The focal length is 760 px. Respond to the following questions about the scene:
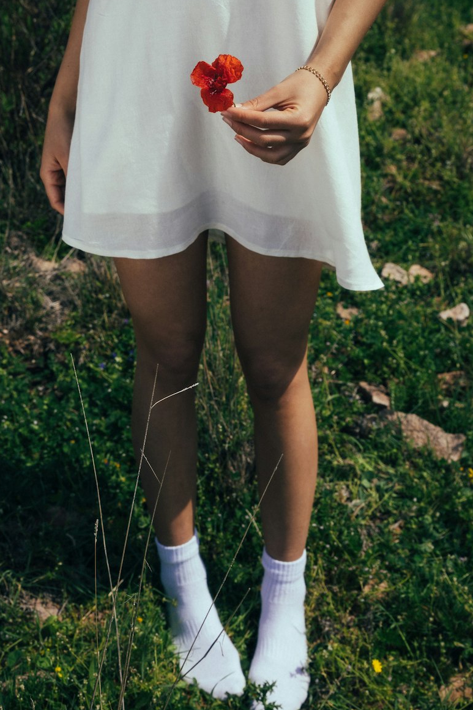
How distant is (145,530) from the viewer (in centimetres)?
226

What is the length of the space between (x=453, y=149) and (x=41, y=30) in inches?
77.6

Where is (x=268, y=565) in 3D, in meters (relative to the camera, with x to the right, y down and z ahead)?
(0.08, 0.54, 1.98)

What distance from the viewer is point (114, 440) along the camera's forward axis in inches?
97.1

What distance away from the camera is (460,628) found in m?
2.08

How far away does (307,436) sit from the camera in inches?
70.4

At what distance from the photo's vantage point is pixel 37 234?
3127 millimetres

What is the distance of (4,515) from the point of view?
227 cm

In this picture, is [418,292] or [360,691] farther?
[418,292]

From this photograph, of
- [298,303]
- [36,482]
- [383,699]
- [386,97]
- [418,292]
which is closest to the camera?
[298,303]

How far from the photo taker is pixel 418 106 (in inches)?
155

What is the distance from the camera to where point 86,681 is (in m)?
1.81

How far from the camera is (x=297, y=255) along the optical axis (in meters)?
1.45

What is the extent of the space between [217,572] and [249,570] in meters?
0.09

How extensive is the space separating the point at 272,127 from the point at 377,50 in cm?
357

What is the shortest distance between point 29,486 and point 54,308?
0.79 m

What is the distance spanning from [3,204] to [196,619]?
186 cm

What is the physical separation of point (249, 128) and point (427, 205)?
98.7 inches

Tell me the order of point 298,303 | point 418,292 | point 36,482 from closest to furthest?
point 298,303 → point 36,482 → point 418,292

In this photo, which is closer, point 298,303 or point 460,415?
point 298,303

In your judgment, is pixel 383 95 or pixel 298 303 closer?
pixel 298 303

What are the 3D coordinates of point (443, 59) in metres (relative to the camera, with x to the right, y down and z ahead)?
(1.19, -1.70, 4.30)

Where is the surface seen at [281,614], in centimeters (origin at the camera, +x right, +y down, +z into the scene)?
(12, 67, 201)
